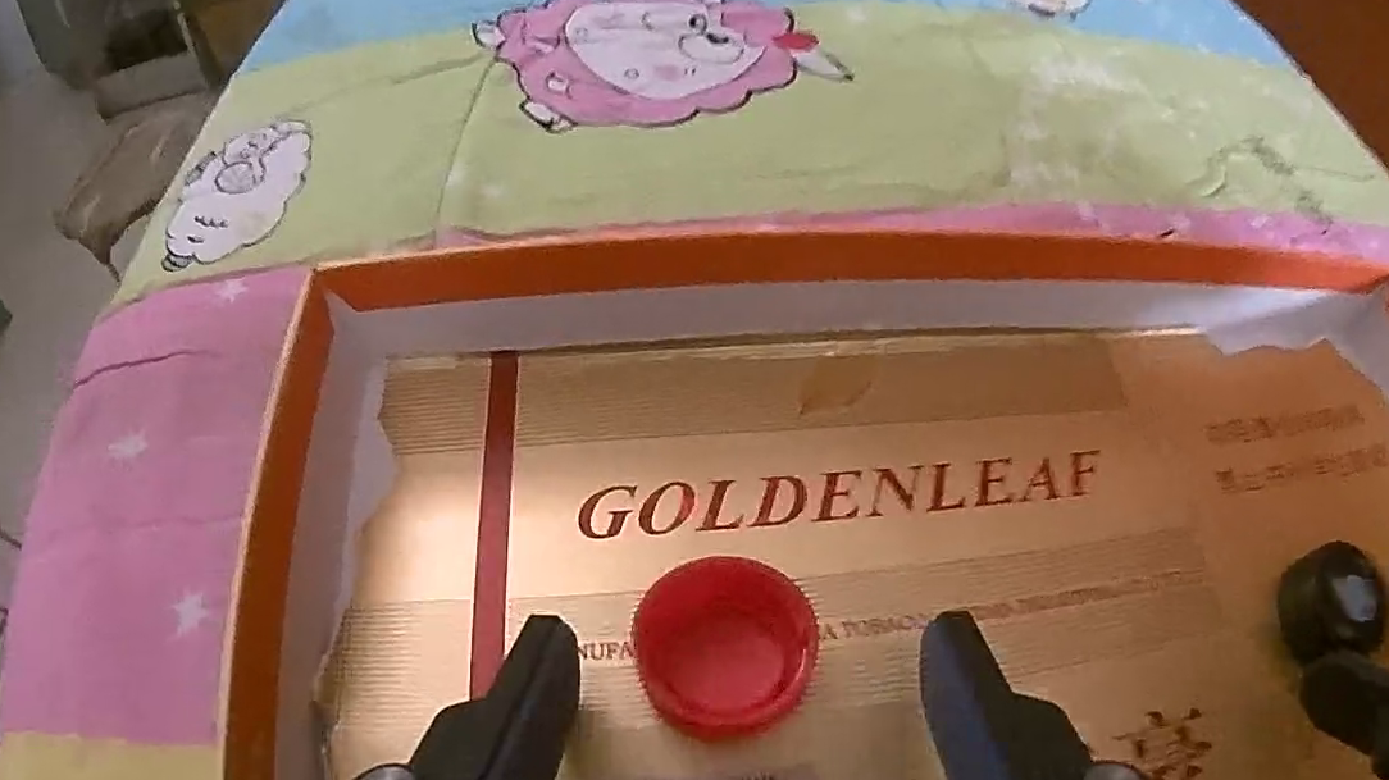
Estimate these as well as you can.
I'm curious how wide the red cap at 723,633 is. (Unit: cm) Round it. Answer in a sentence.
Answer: The breadth of the red cap at 723,633 is about 3 centimeters.
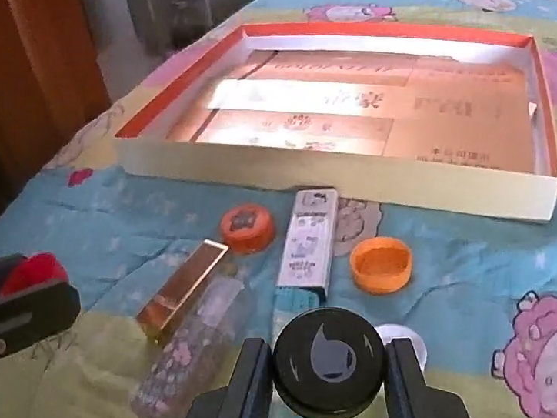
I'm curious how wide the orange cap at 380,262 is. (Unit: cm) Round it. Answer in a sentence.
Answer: The breadth of the orange cap at 380,262 is about 3 centimeters.
